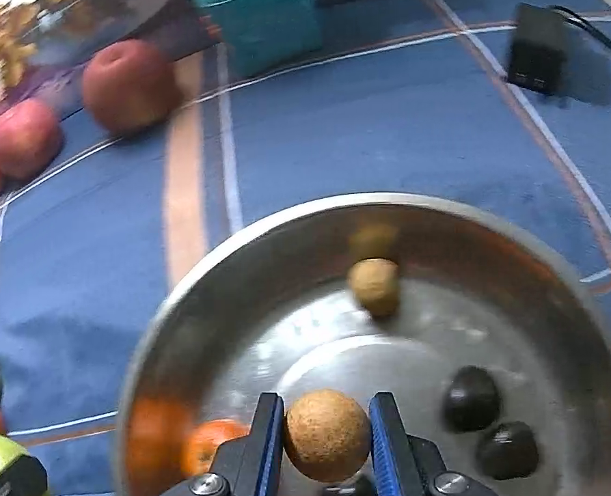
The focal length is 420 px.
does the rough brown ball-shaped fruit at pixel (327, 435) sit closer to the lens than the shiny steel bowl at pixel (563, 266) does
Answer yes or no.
Yes
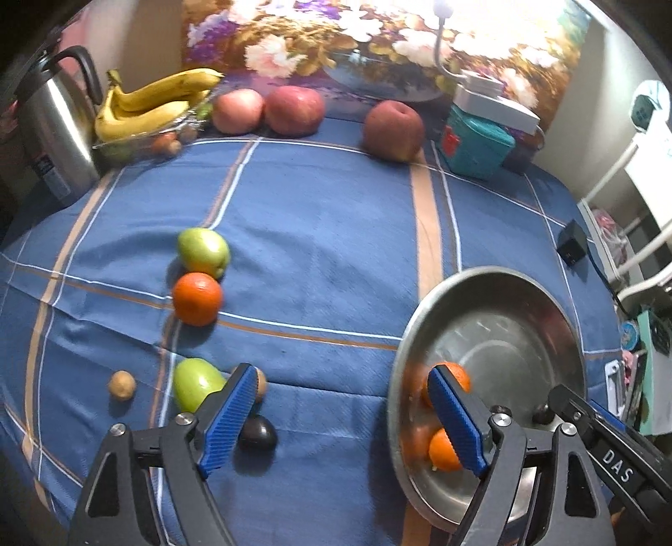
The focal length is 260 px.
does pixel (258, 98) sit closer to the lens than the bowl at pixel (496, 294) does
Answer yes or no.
No
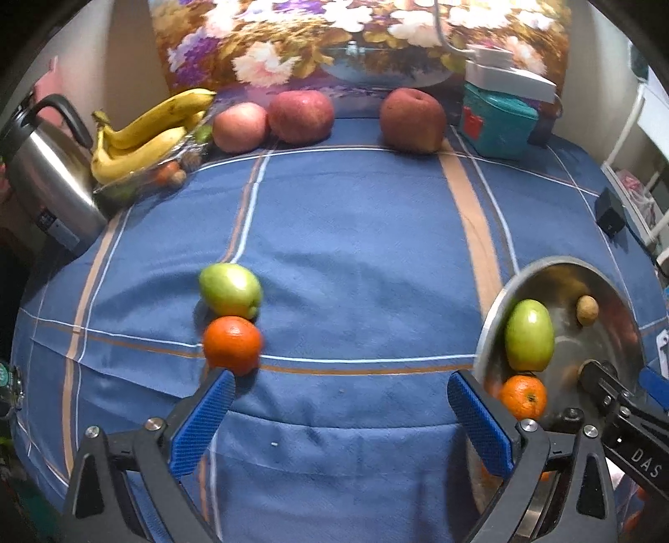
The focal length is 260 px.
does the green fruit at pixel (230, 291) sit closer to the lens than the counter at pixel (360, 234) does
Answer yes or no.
Yes
